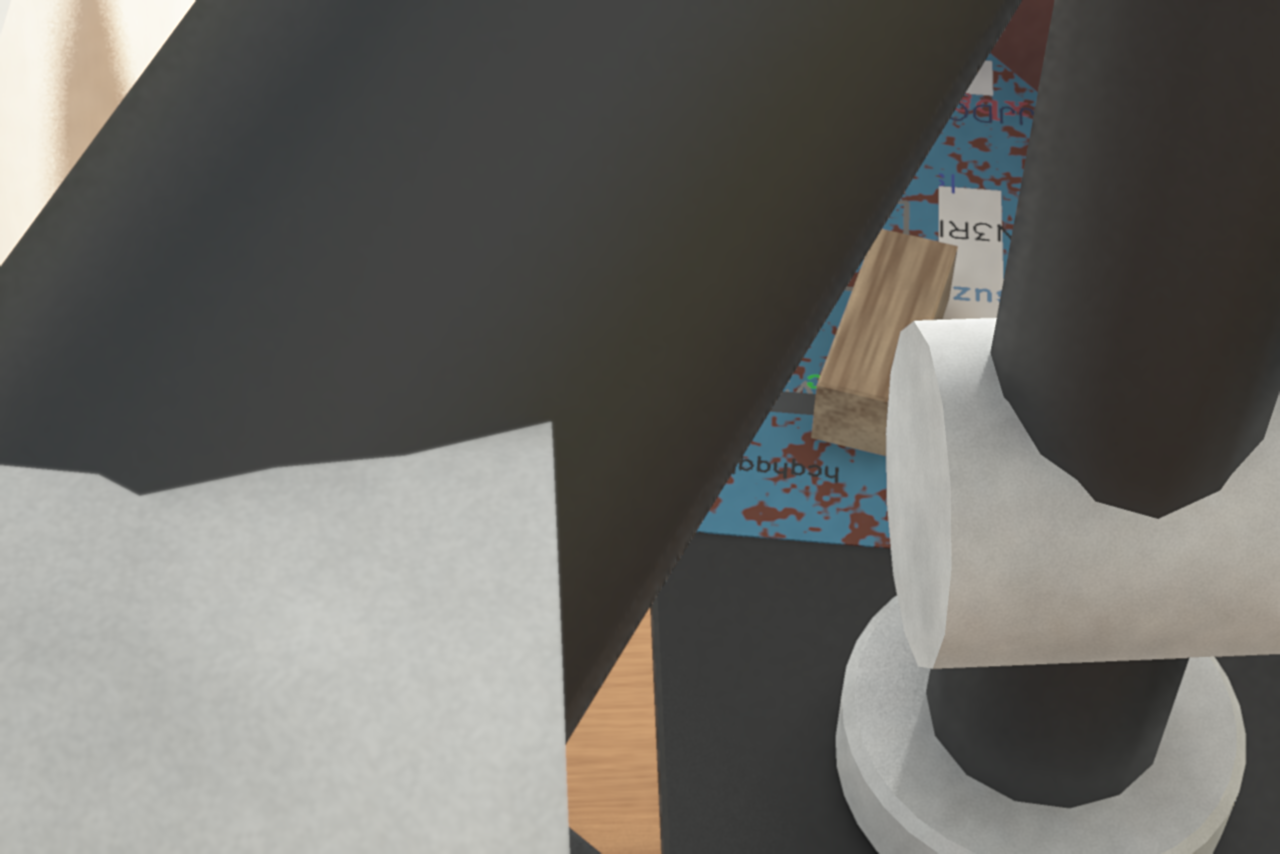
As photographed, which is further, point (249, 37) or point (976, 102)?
point (976, 102)

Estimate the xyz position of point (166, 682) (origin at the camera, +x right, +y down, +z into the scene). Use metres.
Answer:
(-0.040, 0.022, 0.174)

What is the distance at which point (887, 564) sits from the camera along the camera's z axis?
800 millimetres

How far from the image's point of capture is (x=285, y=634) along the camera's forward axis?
17.8cm

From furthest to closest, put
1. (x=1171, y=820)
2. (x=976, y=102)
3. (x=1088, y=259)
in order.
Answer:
(x=976, y=102) > (x=1171, y=820) > (x=1088, y=259)

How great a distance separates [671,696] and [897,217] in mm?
288

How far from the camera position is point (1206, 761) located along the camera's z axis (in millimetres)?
697

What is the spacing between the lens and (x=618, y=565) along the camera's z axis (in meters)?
0.213

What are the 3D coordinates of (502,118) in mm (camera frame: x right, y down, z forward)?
(-13, -30, 201)

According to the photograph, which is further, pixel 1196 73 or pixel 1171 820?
pixel 1171 820

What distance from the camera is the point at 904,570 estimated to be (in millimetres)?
650

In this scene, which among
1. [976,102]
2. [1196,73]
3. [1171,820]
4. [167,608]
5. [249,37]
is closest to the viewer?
[167,608]

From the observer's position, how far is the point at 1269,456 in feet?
1.894

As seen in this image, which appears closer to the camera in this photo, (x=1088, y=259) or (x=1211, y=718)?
(x=1088, y=259)

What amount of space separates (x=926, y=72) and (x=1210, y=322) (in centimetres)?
31.5

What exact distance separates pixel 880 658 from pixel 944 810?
0.065 m

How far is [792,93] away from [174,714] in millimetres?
90

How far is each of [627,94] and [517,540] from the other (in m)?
0.048

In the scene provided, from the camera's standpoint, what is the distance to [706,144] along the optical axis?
20.8 cm

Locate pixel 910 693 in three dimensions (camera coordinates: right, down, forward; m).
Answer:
(0.094, 0.093, 0.715)

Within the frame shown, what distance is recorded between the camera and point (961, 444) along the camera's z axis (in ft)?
1.887

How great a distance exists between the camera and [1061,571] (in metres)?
0.578

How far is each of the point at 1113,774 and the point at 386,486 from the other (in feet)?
1.737
